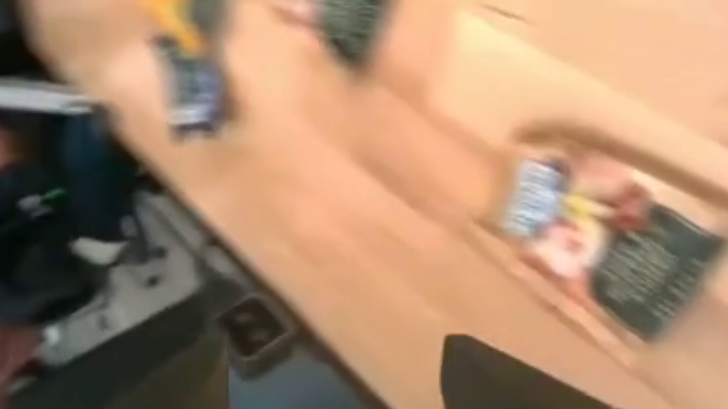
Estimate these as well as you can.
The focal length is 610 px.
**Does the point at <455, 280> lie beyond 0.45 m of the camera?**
No

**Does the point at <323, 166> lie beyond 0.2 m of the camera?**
Yes

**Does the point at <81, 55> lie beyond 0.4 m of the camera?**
Yes

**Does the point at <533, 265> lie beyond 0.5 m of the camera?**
No

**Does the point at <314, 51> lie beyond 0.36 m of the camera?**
No

